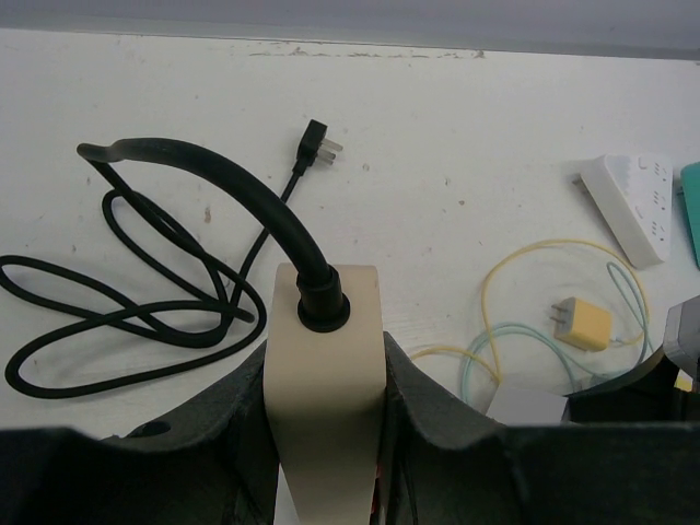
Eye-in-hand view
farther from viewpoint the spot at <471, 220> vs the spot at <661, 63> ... the spot at <661, 63>
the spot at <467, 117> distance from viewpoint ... 0.490 m
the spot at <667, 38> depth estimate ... 0.640 m
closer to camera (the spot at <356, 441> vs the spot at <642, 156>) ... the spot at <356, 441>
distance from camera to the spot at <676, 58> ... 0.649 m
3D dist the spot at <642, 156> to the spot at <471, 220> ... 0.226 m
